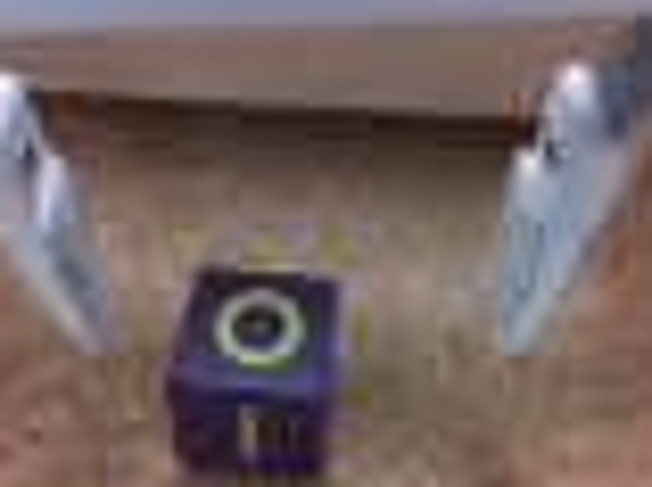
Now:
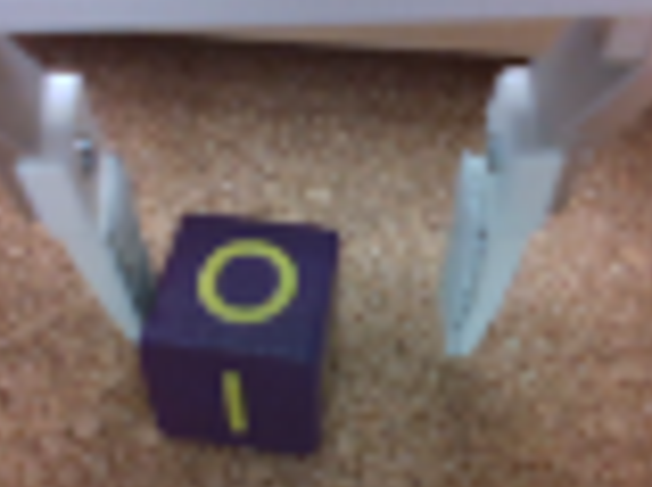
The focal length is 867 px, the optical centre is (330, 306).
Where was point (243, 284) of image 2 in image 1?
[255, 329]
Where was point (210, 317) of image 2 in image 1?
[227, 359]
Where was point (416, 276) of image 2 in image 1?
[399, 316]
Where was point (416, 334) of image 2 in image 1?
[400, 367]
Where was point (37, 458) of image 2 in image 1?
out of view
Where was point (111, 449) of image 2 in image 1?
[136, 479]
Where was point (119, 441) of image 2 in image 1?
[142, 472]
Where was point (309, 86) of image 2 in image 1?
[291, 145]
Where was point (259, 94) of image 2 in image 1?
[247, 153]
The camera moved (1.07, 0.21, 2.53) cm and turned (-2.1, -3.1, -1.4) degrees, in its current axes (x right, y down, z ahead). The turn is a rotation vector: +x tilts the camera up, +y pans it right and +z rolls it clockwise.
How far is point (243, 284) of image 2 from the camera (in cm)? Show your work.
Same point in image 1: (255, 329)
Lens distortion: small
Corrected for the turn = (255, 329) rotated by (2.1, 3.1, 1.4) degrees = (302, 296)
Disparity in x = 302 − 243 = 59 px
Pixels from centre = 302 − 330 = -28 px
Depth = (focal length × move right − pixels from centre × move ahead) ÷ disparity = (867 × 1.07 − (-28) × 2.53) ÷ 59 = (927.69 − (-70.84)) ÷ 59 = 998.53 ÷ 59 = 16.9 cm
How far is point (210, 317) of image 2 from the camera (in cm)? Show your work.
Same point in image 1: (227, 359)
Lens distortion: small
Corrected for the turn = (227, 359) rotated by (2.1, 3.1, 1.4) degrees = (274, 325)
Disparity in x = 274 − 210 = 64 px
Pixels from centre = 274 − 330 = -56 px
Depth = (focal length × move right − pixels from centre × move ahead) ÷ disparity = (867 × 1.07 − (-56) × 2.53) ÷ 64 = (927.69 − (-141.68)) ÷ 64 = 1069.37 ÷ 64 = 16.7 cm
